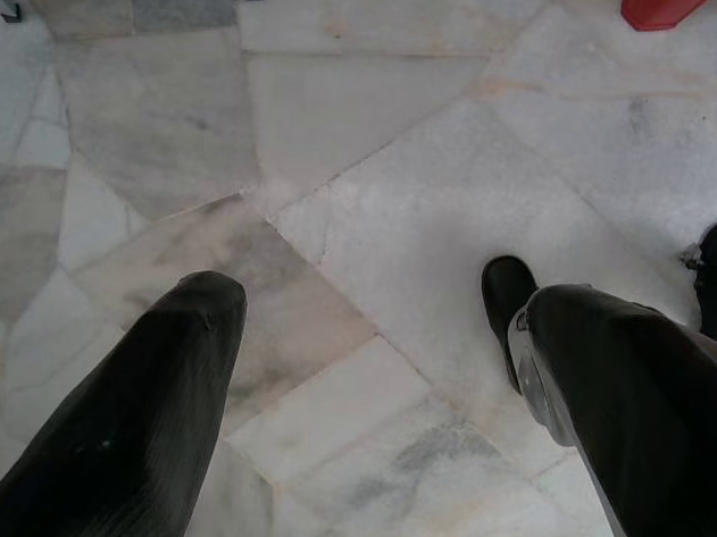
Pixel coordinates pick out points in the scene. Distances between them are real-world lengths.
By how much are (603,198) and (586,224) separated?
0.039 metres

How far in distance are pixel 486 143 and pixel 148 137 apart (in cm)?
50.1

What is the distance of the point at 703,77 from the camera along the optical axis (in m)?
0.561

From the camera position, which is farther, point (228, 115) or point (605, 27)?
point (228, 115)

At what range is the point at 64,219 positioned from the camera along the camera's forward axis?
2.450 ft

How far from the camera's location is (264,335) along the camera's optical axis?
27.26 inches

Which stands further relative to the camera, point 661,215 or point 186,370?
point 661,215

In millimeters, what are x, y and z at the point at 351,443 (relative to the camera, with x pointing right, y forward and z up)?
(-10, 684, -261)

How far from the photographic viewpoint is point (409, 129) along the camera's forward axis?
627 mm

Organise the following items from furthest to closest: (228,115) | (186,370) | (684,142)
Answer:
(228,115), (684,142), (186,370)

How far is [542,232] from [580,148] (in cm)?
11.8

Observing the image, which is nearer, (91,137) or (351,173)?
(351,173)

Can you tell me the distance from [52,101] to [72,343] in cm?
39.3

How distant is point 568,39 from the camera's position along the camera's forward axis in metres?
0.583

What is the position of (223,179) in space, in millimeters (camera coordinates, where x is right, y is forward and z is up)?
(-200, 682, 131)

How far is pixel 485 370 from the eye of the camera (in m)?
0.637

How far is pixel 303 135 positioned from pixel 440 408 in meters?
0.433

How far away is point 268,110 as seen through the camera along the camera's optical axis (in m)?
0.658

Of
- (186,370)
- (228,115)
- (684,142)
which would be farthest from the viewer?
(228,115)

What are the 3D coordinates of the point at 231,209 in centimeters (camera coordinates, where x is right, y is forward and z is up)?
(-18.9, 68.3, 8.7)

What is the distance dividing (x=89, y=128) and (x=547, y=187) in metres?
0.691

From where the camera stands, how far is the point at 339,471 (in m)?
0.693

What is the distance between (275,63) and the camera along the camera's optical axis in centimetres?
65.0
